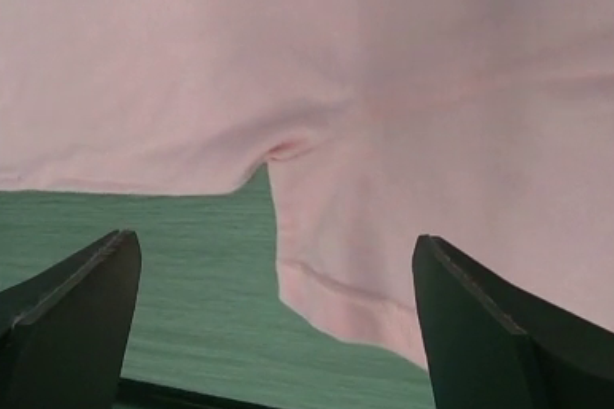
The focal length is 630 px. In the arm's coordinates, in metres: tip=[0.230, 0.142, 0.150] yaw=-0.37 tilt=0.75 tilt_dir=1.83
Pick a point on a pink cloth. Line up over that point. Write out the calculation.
Pink cloth: at (489, 16)
Spot straight below the gripper: (429, 136)
Offset right in the image ~ 0.019 m
Offset up in the image ~ 0.049 m
Image right, in the arm's axes = (cos(yaw), sin(yaw)) = (cos(-0.37), sin(-0.37)) = (0.932, -0.362)
Image up, in the arm's axes = (-sin(yaw), cos(yaw)) = (0.362, 0.932)
Move = offset right * image right + offset up * image up = 0.019 * (0.932, -0.362) + 0.049 * (0.362, 0.932) = (0.035, 0.039) m
New position = tip + move = (0.230, 0.142) + (0.035, 0.039) = (0.265, 0.181) m
Length of the move = sqrt(0.035**2 + 0.039**2) = 0.052 m
Lined up before moving (within 0.02 m)? 0.052 >= 0.02, so no
